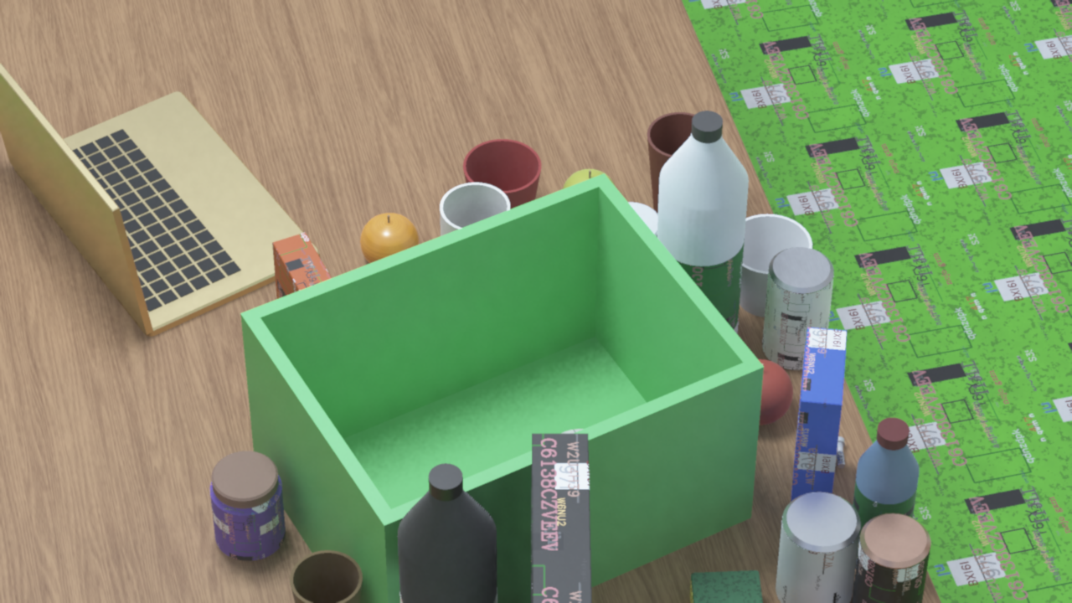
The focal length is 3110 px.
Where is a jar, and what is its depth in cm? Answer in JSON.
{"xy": [247, 506], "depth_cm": 297.0}
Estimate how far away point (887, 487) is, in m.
2.928
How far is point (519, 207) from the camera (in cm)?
306.2
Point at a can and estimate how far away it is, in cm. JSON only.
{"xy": [796, 303], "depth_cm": 313.4}
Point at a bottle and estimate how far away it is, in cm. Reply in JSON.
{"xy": [706, 213], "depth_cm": 304.5}
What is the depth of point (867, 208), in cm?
435.0
